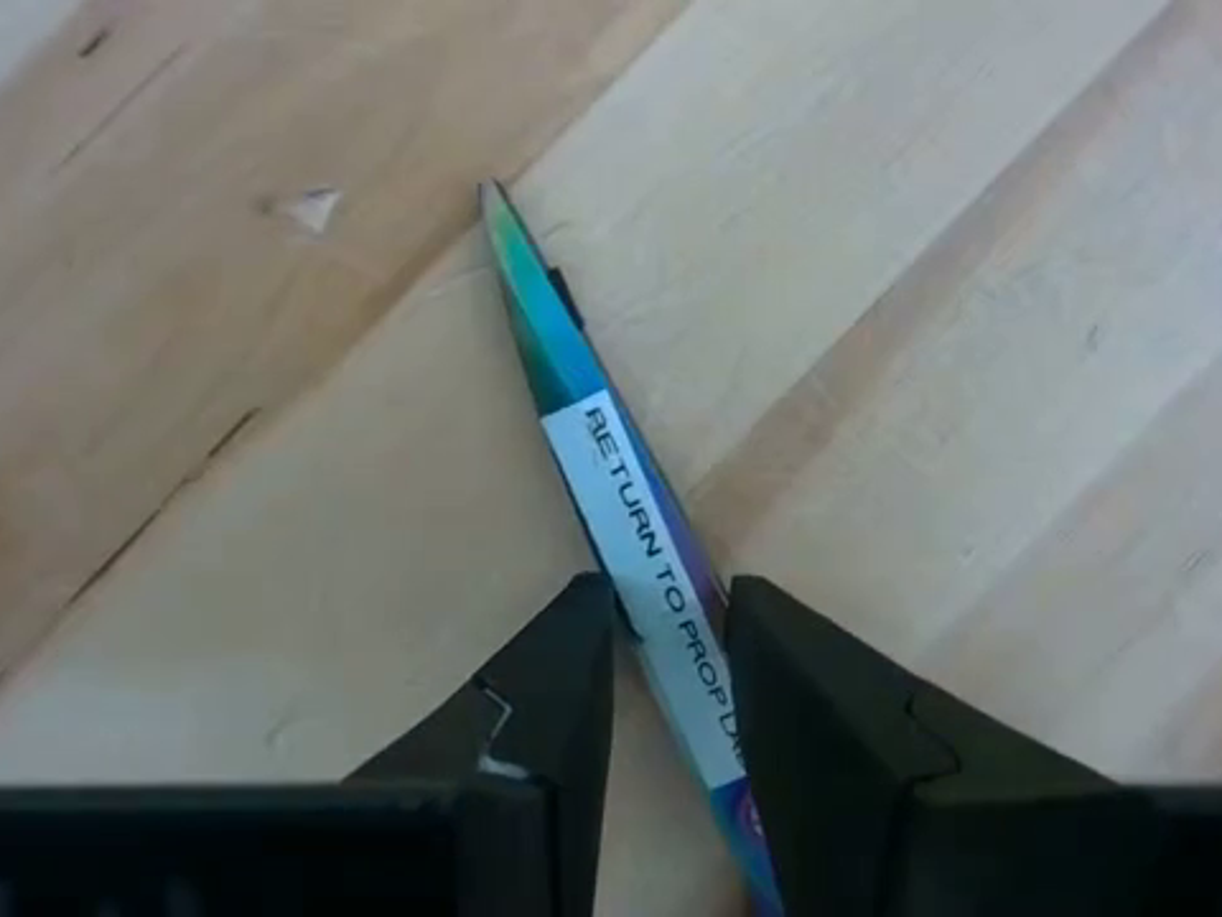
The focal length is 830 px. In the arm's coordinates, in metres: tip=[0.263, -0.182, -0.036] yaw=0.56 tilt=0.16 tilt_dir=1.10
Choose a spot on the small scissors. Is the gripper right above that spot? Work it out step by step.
Small scissors: at (584, 434)
Spot straight below the gripper: (671, 609)
Error right in the image: about -0.012 m
Error up in the image: about 0.026 m
Image right, in the arm's axes = (cos(yaw), sin(yaw)) = (cos(0.56), sin(0.56)) = (0.847, 0.531)
Image up, in the arm's axes = (-sin(yaw), cos(yaw)) = (-0.531, 0.847)
Move = error right * image right + error up * image up = -0.012 * (0.847, 0.531) + 0.026 * (-0.531, 0.847) = (-0.024, 0.016) m
Goal = tip + move = (0.263, -0.182) + (-0.024, 0.016) = (0.239, -0.166) m
Distance to move = sqrt((-0.024)^2 + 0.016^2) = 0.029 m
Lined up (within 0.02 m)? 0.029 >= 0.02, so no
